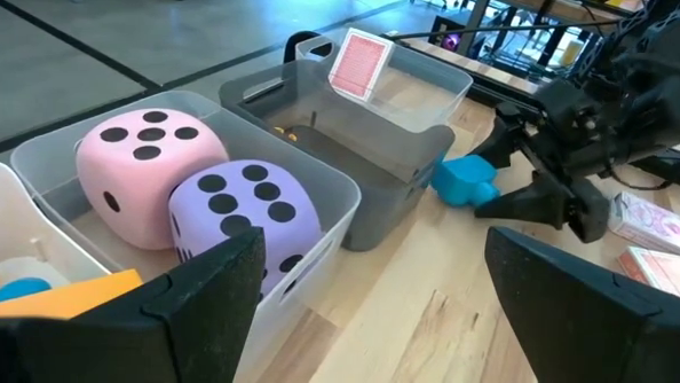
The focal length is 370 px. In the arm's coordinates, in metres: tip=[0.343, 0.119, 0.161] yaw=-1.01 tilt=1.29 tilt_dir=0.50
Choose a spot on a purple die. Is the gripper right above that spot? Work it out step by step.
Purple die: pixel (248, 218)
Spot straight below the gripper: below the image
Offset right in the image ~ -0.056 m
Offset up in the image ~ 0.084 m
Image right, in the arm's axes = (cos(yaw), sin(yaw)) = (cos(-1.01), sin(-1.01)) = (0.532, -0.847)
Image up, in the arm's axes = (-sin(yaw), cos(yaw)) = (0.847, 0.532)
Move = offset right * image right + offset up * image up = -0.056 * (0.532, -0.847) + 0.084 * (0.847, 0.532) = (0.041, 0.092) m
New position = tip + move = (0.343, 0.119) + (0.041, 0.092) = (0.384, 0.211) m
Length of the move = sqrt(0.041**2 + 0.092**2) = 0.101 m
Lined up (within 0.02 m)? 0.101 >= 0.02, so no
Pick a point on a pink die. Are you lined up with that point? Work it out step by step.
Pink die: pixel (140, 182)
Spot straight below the gripper: below the image
Offset right in the image ~ -0.130 m
Offset up in the image ~ 0.111 m
Image right, in the arm's axes = (cos(yaw), sin(yaw)) = (cos(-1.01), sin(-1.01)) = (0.532, -0.847)
Image up, in the arm's axes = (-sin(yaw), cos(yaw)) = (0.847, 0.532)
Move = offset right * image right + offset up * image up = -0.130 * (0.532, -0.847) + 0.111 * (0.847, 0.532) = (0.025, 0.169) m
New position = tip + move = (0.343, 0.119) + (0.025, 0.169) = (0.368, 0.288) m
Length of the move = sqrt(0.025**2 + 0.169**2) = 0.171 m
Lined up (within 0.02 m)? 0.171 >= 0.02, so no
